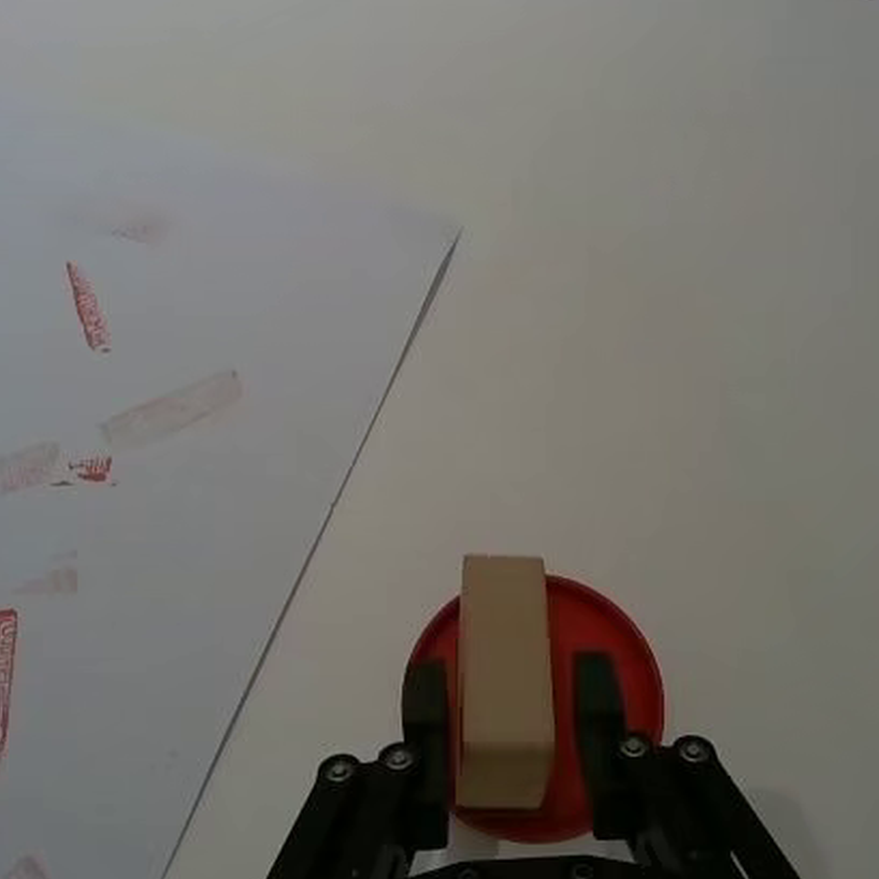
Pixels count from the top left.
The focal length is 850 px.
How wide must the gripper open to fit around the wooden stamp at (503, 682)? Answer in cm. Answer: About 1.8 cm, judging by the image.
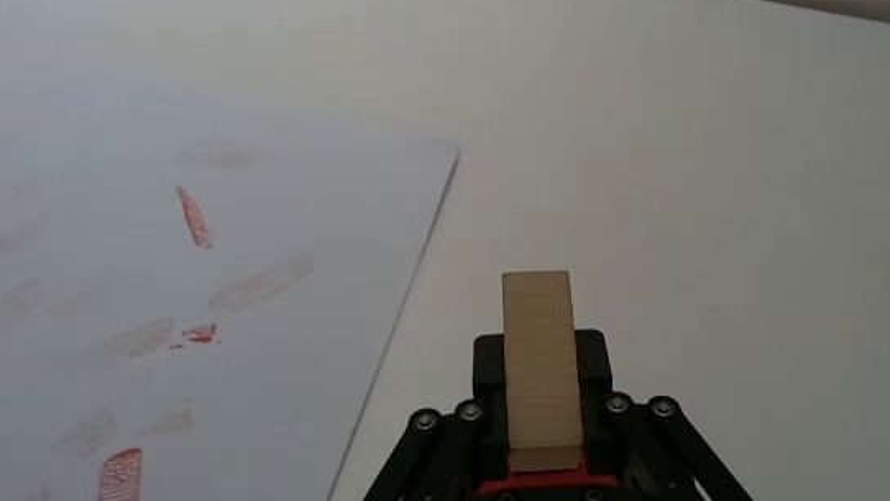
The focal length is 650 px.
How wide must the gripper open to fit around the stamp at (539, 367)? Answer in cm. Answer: About 1.8 cm, judging by the image.
